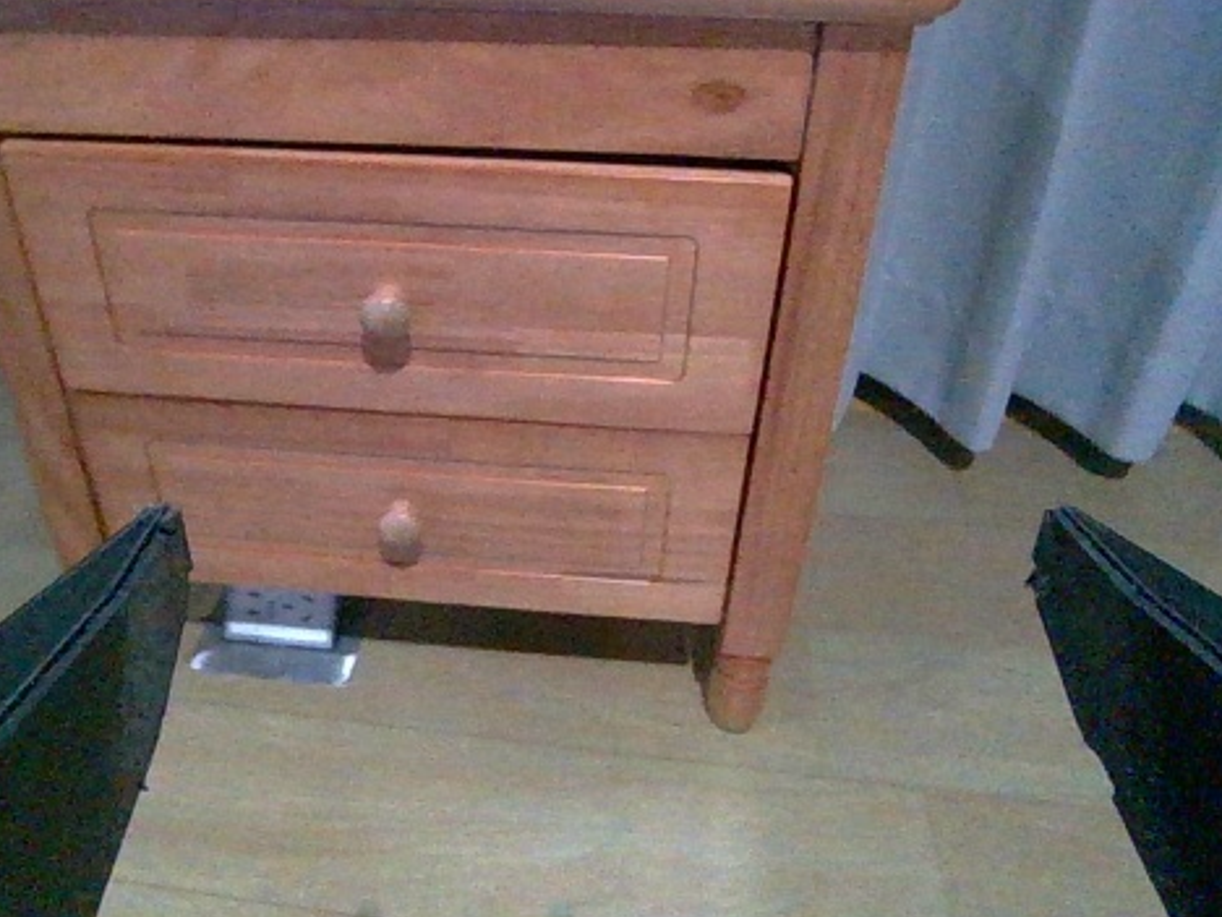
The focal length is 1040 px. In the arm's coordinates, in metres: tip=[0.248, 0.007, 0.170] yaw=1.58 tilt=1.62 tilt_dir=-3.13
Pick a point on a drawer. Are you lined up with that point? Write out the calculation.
Drawer: pixel (392, 288)
Where the gripper would land if lowered straight down: below the image
Gap right in the image ≈ -0.077 m
Gap up in the image ≈ 0.378 m
Image right, in the arm's axes = (cos(yaw), sin(yaw)) = (cos(1.58), sin(1.58)) = (-0.009, 1.000)
Image up, in the arm's axes = (-sin(yaw), cos(yaw)) = (-1.000, -0.009)
Move = gap right × image right + gap up × image up = -0.077 × (-0.009, 1.000) + 0.378 × (-1.000, -0.009) = (-0.377, -0.080) m
New position = tip + move = (0.248, 0.007) + (-0.377, -0.080) = (-0.129, -0.073) m
Length of the move = √((-0.377)² + (-0.080)²) = 0.385 m
Lined up (within 0.02 m)? 0.385 ≥ 0.02, so no
